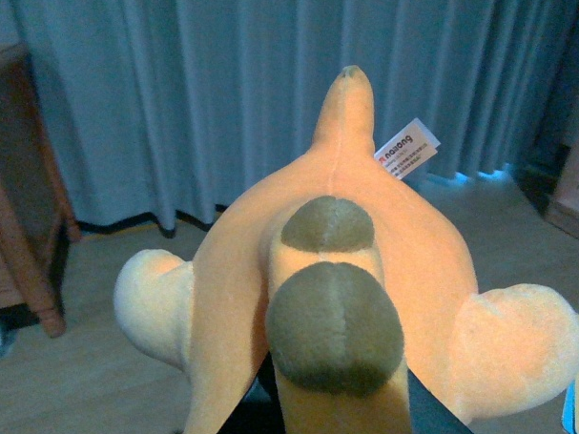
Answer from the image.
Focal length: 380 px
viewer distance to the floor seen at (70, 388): 0.685 metres
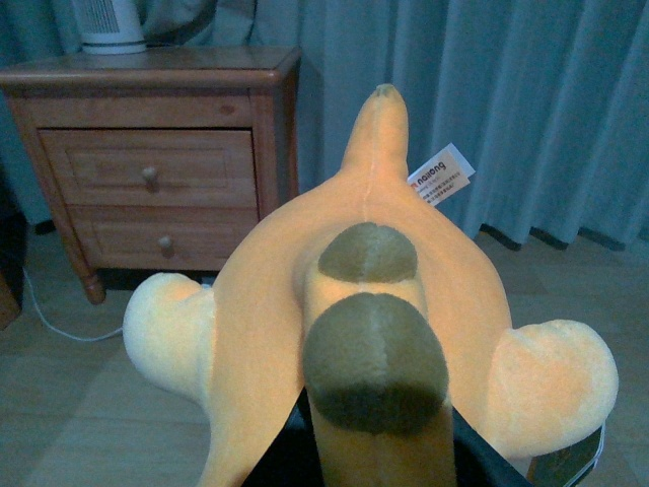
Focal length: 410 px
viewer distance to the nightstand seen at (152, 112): 0.685 metres
